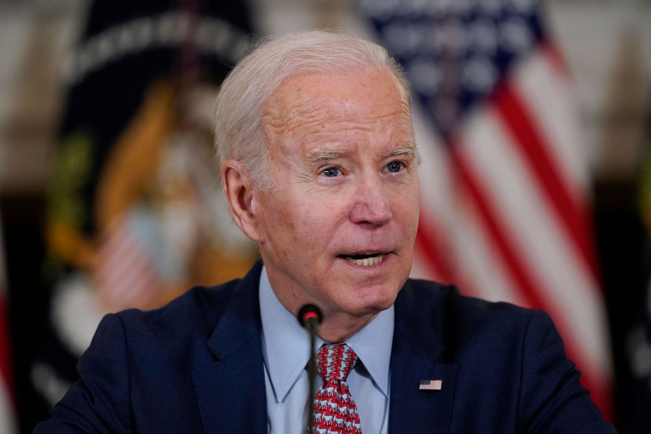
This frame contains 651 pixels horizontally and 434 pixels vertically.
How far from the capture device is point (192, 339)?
145 inches

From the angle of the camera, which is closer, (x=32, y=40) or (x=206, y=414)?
(x=206, y=414)

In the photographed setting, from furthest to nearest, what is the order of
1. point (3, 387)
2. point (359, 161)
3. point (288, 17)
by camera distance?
point (288, 17)
point (3, 387)
point (359, 161)

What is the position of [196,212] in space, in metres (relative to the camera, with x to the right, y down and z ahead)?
(-0.62, -0.02, 6.66)

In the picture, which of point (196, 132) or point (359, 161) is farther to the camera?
point (196, 132)

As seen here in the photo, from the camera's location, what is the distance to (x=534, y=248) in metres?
6.72

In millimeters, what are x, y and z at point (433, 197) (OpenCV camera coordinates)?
(524, -93, 6656)

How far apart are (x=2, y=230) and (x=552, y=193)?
2928 mm

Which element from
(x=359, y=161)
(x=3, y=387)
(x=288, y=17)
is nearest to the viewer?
(x=359, y=161)

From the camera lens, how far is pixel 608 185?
24.3 feet

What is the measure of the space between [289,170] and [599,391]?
11.4 feet

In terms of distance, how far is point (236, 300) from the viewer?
3.88 m

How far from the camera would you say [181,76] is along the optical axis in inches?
265

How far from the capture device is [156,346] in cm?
361

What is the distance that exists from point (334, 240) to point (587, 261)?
11.9 feet

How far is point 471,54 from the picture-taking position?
6.93m

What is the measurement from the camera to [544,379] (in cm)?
339

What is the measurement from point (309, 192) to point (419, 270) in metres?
3.45

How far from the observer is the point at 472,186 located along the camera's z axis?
6.80 meters

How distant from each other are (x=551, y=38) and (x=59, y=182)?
2504 mm

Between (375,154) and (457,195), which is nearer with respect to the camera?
(375,154)

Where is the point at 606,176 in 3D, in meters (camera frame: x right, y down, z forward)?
(1.51, -0.22, 7.41)

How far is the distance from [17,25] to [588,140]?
3.19 meters
